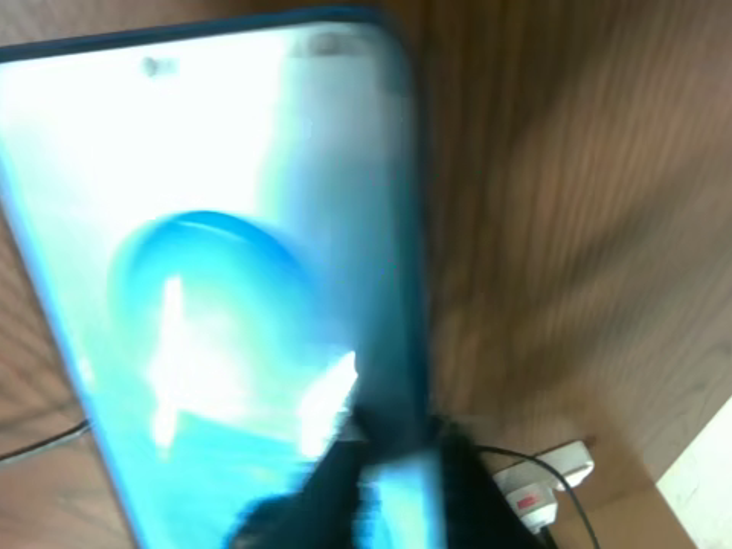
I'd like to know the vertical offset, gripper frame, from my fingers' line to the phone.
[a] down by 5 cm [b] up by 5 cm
b
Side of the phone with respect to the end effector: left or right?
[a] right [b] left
b
